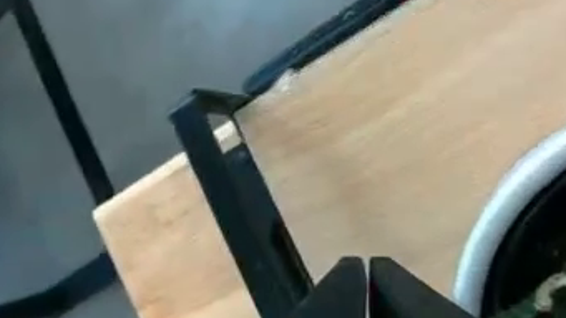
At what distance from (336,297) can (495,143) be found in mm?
229

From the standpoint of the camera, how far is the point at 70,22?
4.702 feet

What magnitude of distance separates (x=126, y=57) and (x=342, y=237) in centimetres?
115.6

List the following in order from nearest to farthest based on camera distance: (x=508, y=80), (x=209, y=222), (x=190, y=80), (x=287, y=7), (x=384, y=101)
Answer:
(x=508, y=80), (x=384, y=101), (x=209, y=222), (x=287, y=7), (x=190, y=80)

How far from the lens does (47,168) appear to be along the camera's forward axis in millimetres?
1464

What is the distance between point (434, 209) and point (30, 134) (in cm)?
141.5

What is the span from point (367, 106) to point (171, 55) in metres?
1.06

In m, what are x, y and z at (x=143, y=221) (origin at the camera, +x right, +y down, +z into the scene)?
(-0.099, 0.045, 0.388)

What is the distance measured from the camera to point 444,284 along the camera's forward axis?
0.974 feet

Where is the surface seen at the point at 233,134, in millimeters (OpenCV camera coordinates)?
(-31, -15, 347)

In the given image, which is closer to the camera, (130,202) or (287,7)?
(130,202)

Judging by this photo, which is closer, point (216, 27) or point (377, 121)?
point (377, 121)

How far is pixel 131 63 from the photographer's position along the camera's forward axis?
1352mm

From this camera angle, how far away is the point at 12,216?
152.6cm

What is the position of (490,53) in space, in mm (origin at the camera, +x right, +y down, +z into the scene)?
(111, -56, 284)

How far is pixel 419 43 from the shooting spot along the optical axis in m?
0.30

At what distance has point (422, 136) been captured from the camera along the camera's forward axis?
0.30 m

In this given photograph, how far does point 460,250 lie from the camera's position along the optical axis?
0.960ft

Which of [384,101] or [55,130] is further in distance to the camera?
[55,130]

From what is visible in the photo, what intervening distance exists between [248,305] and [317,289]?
277mm

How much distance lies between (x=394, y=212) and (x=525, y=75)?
103 mm

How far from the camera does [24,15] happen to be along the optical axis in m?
1.49

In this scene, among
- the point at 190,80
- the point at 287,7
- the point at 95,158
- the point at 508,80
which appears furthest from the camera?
the point at 95,158
